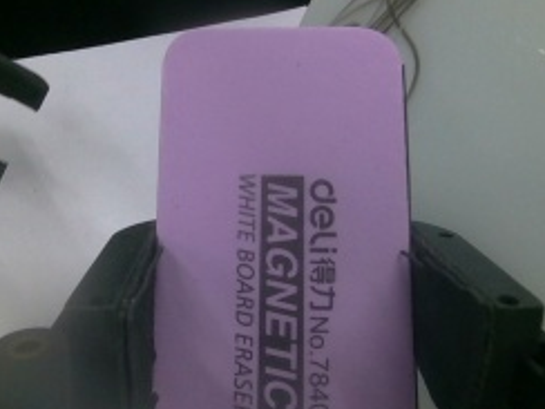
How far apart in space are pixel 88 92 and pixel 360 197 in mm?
391

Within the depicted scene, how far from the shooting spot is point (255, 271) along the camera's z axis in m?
0.082

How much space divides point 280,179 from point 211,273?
0.020m

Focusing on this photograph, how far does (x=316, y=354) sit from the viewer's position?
80mm

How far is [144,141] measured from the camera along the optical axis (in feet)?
1.246

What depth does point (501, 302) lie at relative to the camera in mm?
69

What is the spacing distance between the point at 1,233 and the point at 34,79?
0.339 feet

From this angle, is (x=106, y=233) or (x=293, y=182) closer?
(x=293, y=182)

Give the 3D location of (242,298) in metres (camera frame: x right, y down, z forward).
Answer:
(-0.005, 0.016, 0.082)

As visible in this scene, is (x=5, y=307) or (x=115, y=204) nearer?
(x=5, y=307)

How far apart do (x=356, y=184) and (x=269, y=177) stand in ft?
0.049

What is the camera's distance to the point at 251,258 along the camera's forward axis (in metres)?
0.083

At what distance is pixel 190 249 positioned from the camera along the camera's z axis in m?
0.084

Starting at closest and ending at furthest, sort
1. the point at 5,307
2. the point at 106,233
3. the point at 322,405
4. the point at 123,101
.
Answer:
1. the point at 322,405
2. the point at 5,307
3. the point at 106,233
4. the point at 123,101

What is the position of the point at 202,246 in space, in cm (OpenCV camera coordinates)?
(-1.2, 0.7, 8.4)

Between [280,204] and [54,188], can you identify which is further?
[54,188]

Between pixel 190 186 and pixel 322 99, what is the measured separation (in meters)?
0.028

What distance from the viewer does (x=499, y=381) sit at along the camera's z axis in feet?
0.230

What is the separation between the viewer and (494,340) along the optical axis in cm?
6.8

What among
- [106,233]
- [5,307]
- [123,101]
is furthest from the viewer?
[123,101]

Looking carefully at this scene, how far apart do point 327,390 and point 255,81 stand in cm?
5.5

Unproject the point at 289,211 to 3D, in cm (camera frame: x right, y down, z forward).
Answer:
(0.3, 0.1, 8.3)

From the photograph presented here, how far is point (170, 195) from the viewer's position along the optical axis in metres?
0.086
